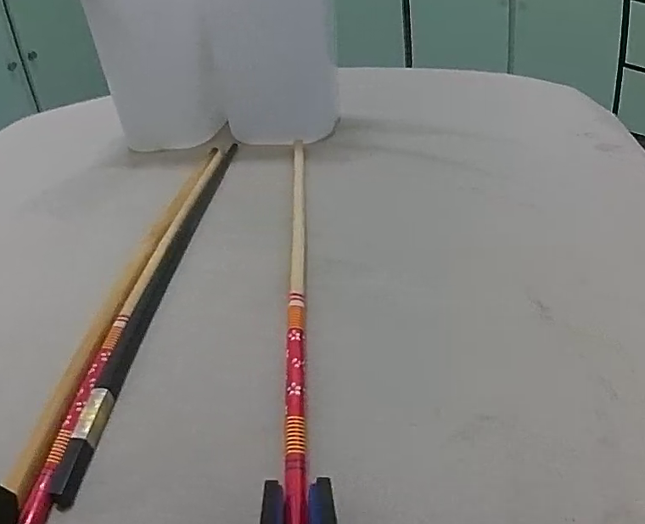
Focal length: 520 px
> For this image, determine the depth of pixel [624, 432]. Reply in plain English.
I'd estimate 125 mm.
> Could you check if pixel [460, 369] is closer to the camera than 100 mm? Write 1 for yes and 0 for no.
0
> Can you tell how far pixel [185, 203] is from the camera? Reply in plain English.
About 250 mm.
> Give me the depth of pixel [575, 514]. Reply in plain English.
108 mm from the camera.
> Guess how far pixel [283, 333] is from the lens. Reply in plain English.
That's 171 mm.
